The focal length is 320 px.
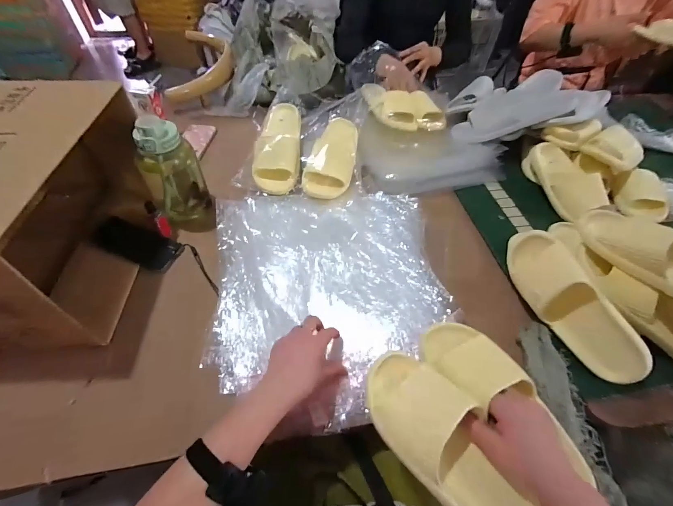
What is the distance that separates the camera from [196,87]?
107.2cm

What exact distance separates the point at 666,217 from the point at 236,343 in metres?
1.031

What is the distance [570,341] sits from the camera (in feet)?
1.764

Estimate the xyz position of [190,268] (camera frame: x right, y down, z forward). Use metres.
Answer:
(-0.324, 0.036, 0.718)

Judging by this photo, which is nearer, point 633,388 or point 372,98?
point 633,388

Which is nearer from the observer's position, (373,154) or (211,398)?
(211,398)

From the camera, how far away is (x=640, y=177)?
2.588ft

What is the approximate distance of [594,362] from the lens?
51.1 cm

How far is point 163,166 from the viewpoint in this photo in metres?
0.631

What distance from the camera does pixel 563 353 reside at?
0.540 m

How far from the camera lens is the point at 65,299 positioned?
1.848 feet

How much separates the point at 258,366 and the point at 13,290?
333 millimetres

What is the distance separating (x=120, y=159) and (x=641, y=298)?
3.588ft

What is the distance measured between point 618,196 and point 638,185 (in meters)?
0.046

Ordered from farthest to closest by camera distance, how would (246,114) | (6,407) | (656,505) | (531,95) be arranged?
1. (246,114)
2. (531,95)
3. (656,505)
4. (6,407)

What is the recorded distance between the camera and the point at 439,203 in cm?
79.1

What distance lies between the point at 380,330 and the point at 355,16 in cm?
110.3

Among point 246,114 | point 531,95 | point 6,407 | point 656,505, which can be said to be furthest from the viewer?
point 246,114

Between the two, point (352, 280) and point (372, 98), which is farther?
point (372, 98)

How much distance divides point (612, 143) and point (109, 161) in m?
1.266

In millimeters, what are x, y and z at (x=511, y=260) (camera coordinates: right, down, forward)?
(334, 14, 616)

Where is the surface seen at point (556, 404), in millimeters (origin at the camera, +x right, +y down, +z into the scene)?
(337, 232, 491)

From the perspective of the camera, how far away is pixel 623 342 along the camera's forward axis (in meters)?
0.486
